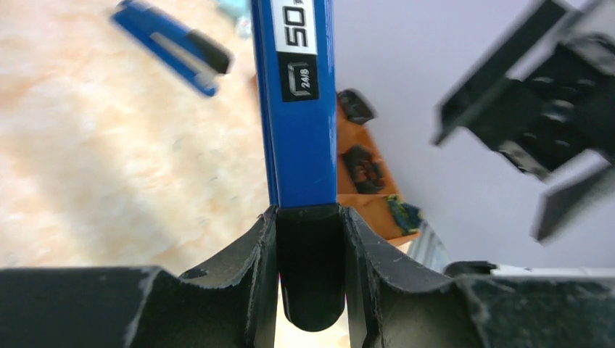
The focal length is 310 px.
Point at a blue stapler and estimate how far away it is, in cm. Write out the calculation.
Position in the image: (186, 50)
Opposite edges: (160, 58), (183, 25)
Apparent size = √((183 - 160)² + (58 - 25)²) = 40 px
True size ≈ 5.4 cm
Depth = focal length · true size / apparent size = 310 · 5.4 / 40 = 41.9 cm
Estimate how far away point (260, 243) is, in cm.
9.6
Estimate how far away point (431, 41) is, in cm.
66.5
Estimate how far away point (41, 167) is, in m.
0.26
